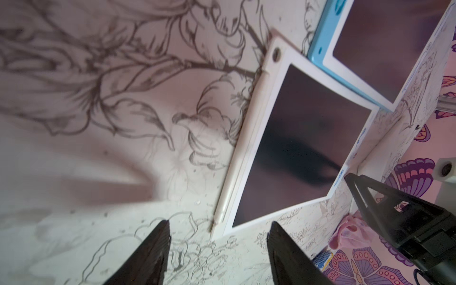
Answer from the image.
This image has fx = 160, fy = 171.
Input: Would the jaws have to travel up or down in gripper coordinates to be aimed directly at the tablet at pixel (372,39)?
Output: up
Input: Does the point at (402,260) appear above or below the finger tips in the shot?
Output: below
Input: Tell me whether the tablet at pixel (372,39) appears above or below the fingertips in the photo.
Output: above
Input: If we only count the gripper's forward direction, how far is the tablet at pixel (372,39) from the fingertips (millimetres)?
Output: 115 millimetres
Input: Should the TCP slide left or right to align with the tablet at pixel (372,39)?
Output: right
